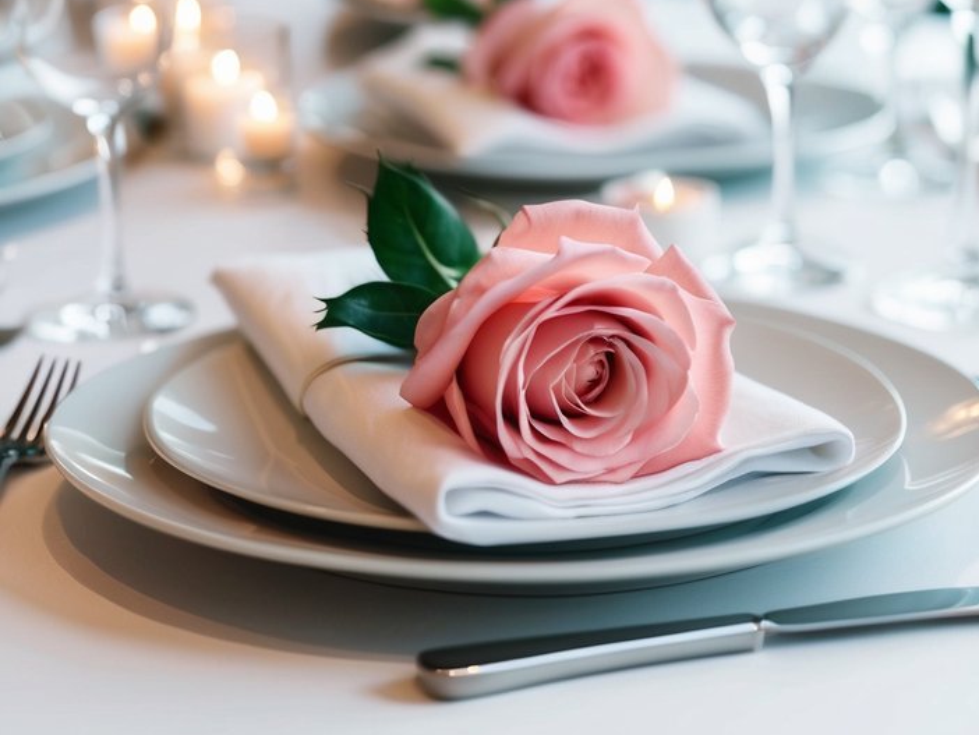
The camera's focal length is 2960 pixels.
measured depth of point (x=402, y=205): 86.7 cm.
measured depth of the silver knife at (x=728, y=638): 75.5 cm.
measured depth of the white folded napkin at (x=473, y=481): 76.2 cm.
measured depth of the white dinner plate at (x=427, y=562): 75.6 cm.
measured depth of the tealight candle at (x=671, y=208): 111.8 cm.
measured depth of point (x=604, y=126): 122.6 cm.
